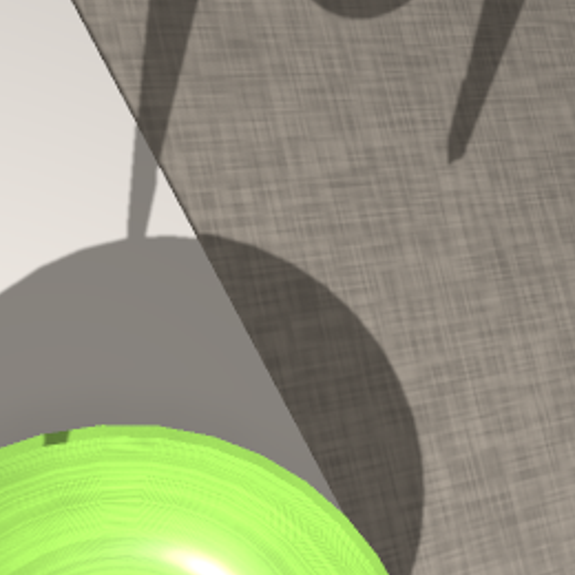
What's the range from the camera to the point at column 308, row 379?
[1] 0.138 m
[2] 0.225 m
-> [2]
Work out how much farther the point at column 494, row 122 lies from the camera than the point at column 107, row 562 does.
[1] 0.059 m
[2] 0.119 m
-> [2]
the point at column 116, row 456 vs the point at column 419, row 89, which is further away
[1] the point at column 419, row 89
[2] the point at column 116, row 456
-> [1]
the point at column 65, row 525 further than 0.4 m from cam
[1] No
[2] Yes
-> [1]
Give me the range from the camera to the point at column 100, row 487.
[1] 0.105 m
[2] 0.164 m
-> [2]
Please compute the straight-line distance between the point at column 107, row 562 and the point at column 116, row 456.
[1] 0.019 m
[2] 0.029 m
[3] 0.044 m
-> [3]
Let me check the distance from the point at column 65, row 525 to the point at column 419, row 89.
[1] 0.538 m
[2] 0.347 m
[3] 0.224 m
[4] 0.145 m
-> [3]
